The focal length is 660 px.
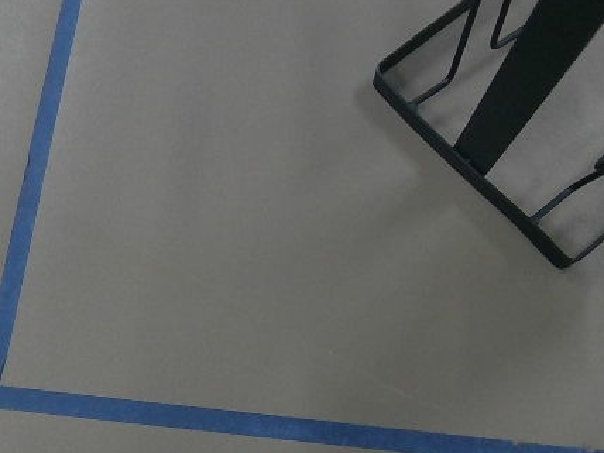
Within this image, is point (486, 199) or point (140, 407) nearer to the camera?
point (140, 407)

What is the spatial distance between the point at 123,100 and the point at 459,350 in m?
0.202

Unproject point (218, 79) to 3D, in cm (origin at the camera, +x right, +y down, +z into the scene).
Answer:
(-4.2, -7.4, 33.4)

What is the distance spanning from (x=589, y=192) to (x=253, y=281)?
0.547 feet

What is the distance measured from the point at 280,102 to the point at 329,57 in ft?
0.116

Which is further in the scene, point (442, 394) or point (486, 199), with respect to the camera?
point (486, 199)

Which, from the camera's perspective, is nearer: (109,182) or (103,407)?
(103,407)

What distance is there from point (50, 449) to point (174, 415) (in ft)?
0.182

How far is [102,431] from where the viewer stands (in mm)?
284

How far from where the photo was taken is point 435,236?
31.3 centimetres

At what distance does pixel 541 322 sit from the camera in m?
0.302

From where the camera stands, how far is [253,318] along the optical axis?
0.984ft

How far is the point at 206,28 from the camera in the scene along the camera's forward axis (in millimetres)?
341

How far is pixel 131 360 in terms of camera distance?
293 millimetres

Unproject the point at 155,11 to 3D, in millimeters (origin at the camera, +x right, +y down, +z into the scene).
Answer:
(-75, -111, 344)

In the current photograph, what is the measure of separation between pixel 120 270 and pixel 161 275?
0.76 inches

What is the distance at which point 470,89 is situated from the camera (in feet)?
1.094

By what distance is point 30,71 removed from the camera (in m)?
0.333

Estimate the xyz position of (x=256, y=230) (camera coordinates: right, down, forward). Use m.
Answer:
(-0.022, 0.002, 0.312)

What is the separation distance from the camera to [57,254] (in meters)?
0.306

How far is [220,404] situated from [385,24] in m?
0.207
